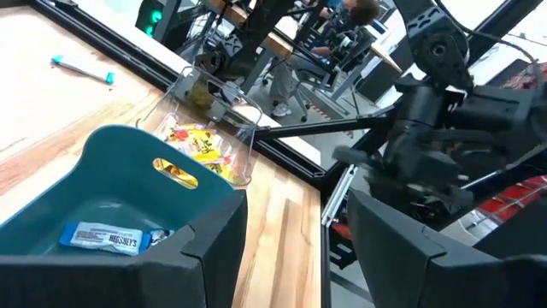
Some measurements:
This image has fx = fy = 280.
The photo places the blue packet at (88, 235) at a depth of 31.2 cm.
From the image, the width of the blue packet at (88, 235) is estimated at 3.0 cm.
